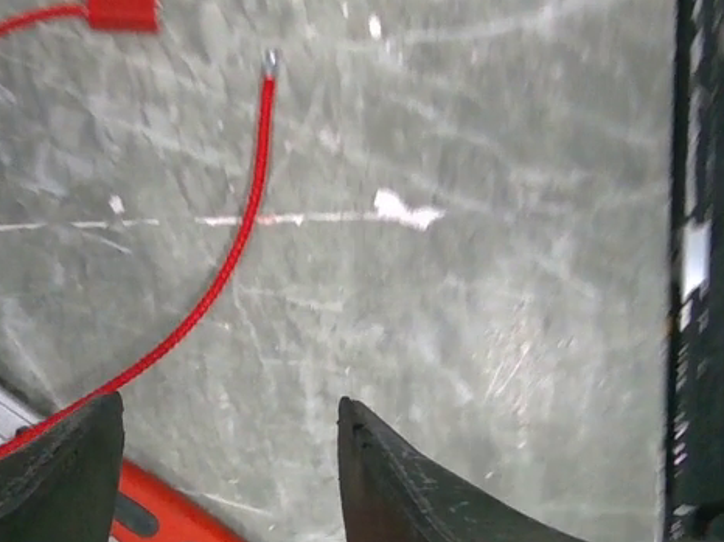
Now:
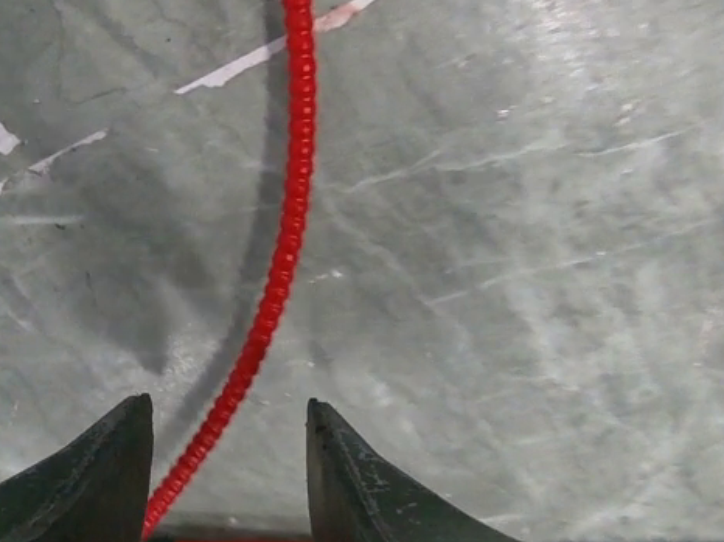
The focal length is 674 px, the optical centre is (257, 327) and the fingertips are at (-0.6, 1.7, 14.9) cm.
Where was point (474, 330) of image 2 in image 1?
[279, 383]
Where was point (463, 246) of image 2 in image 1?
[287, 338]
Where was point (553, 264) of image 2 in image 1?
[325, 367]
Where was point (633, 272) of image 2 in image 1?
[360, 387]
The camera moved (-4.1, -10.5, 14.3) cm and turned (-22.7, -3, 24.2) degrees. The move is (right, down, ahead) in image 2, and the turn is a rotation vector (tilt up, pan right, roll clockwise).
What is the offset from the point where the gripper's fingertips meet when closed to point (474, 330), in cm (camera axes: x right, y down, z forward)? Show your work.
Match in image 1: (279, 383)
Lens distortion: small
Without the rotation = (279, 383) rotated by (22.7, 3, -24.2) degrees = (280, 94)
Shift in y = 94 - 330 = -236 px
Pixels from centre = 94 - 327 = -233 px
Depth = (focal length * move down - pixels from centre * move ahead) / shift = (674 * (-10.5) - (-233) * 14.3) / (-236) = (-7077 - (-3331.9)) / (-236) = -3745.1 / (-236) = 15.9 cm
Right of the camera = (x - centre x) * depth / focal length = (474 - 257) * 15.9 / 674 = 5.1 cm
Down from the camera = (y - centre y) * depth / focal length = (330 - 327) * 15.9 / 674 = 0.1 cm
Offset = (right, down, depth) - fingertips = (5.1, 0.1, 15.9) - (-0.6, 1.7, 14.9) = (5.7, -1.6, 1.0) cm
Between the fingers? no
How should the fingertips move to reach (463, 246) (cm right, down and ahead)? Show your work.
Match in image 1: (287, 338)
Lens distortion: small
Without the rotation = (287, 338) rotated by (22.7, 3, -24.2) degrees = (268, 43)
Shift in y = 43 - 246 = -203 px
Pixels from centre = 43 - 327 = -284 px
Depth = (focal length * move down - pixels from centre * move ahead) / shift = (674 * (-10.5) - (-284) * 14.3) / (-203) = (-7077 - (-4061.2)) / (-203) = -3015.8 / (-203) = 14.9 cm
Right of the camera = (x - centre x) * depth / focal length = (463 - 257) * 14.9 / 674 = 4.6 cm
Down from the camera = (y - centre y) * depth / focal length = (246 - 327) * 14.9 / 674 = -1.8 cm
Offset = (right, down, depth) - fingertips = (4.6, -1.8, 14.9) - (-0.6, 1.7, 14.9) = (5.2, -3.5, 0.0) cm
Between the fingers? no
